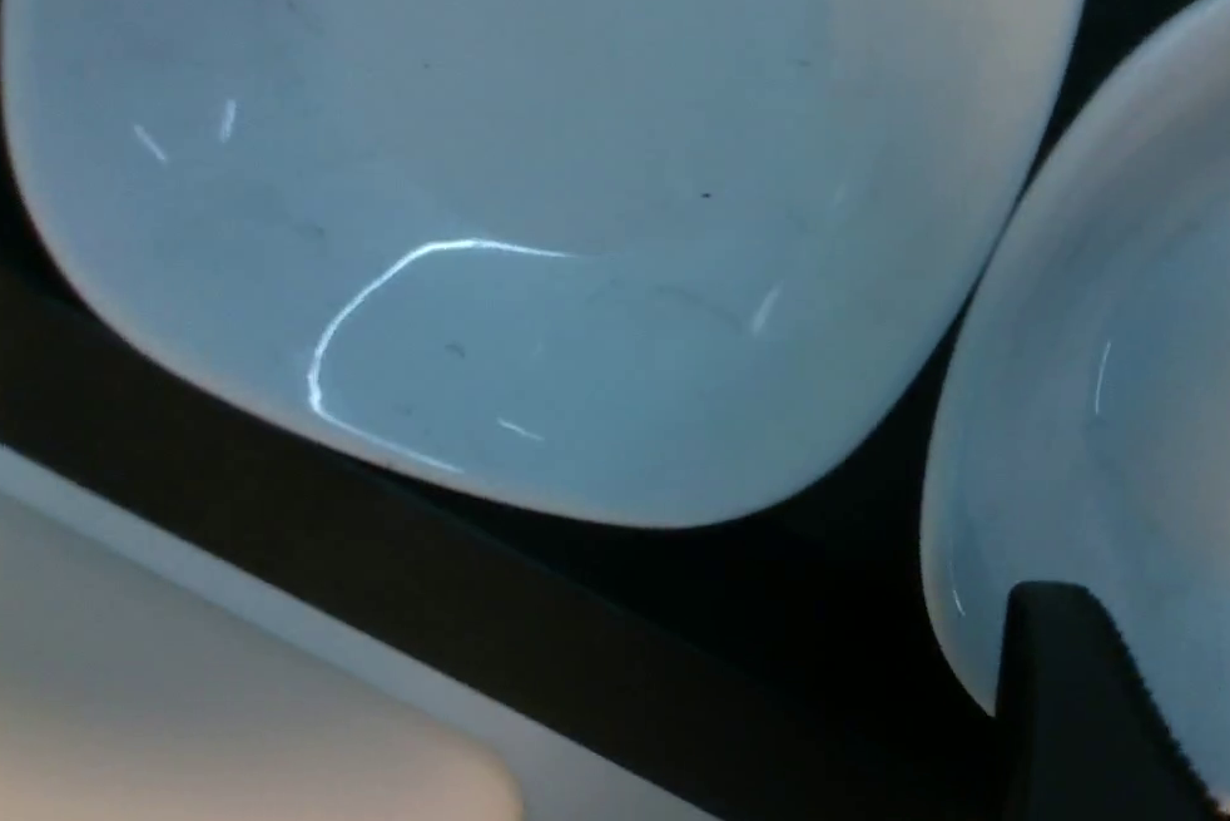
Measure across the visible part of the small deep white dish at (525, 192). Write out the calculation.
Real size ~ 12.3 cm
Edges: (36, 222), (1002, 222)
Size in pixels = 1002 - 36 = 966 px
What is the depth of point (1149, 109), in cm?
13.9
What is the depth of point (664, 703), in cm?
18.1
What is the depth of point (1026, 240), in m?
0.143
